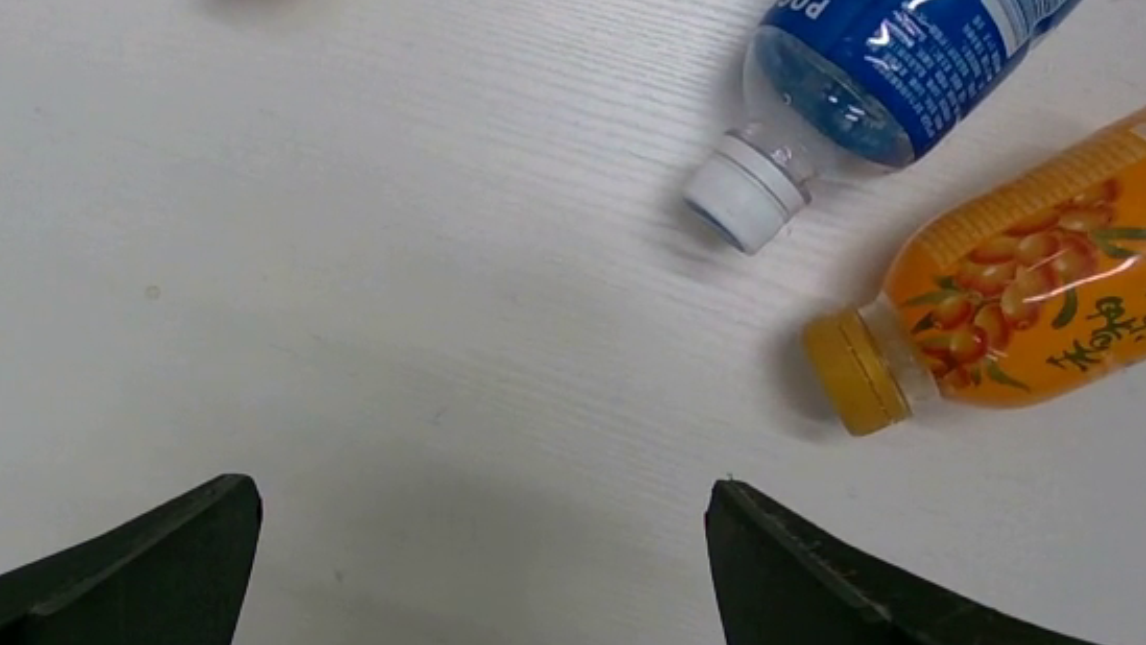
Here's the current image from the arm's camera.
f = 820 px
**Tallying items from right to left across the image, does the orange bottle located at (x=1051, y=282) get tallied before the cap located at (x=739, y=193)? Return JSON.**
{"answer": "yes"}

**In a mirror-image copy of this picture, where would the orange bottle located at (x=1051, y=282) be relative to the cap located at (x=739, y=193): left or right? Return JSON.**
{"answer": "left"}

